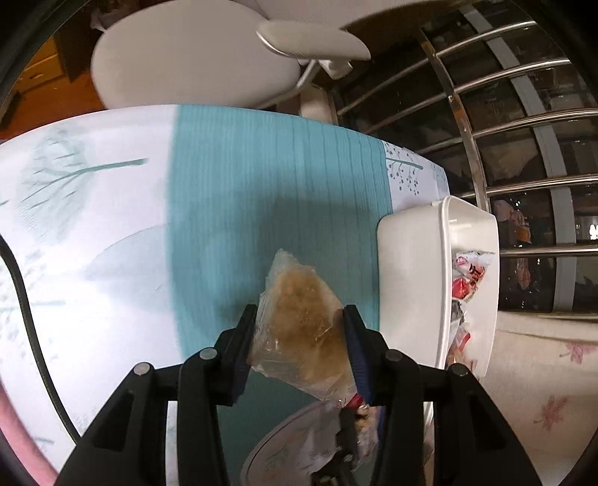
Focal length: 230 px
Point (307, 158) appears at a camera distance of 19.6 centimeters.
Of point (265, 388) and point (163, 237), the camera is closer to point (163, 237).
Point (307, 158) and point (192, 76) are 34.7 centimeters apart.
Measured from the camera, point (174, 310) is 14.1 centimeters away.
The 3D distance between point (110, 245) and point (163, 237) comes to 4.0 centimeters.
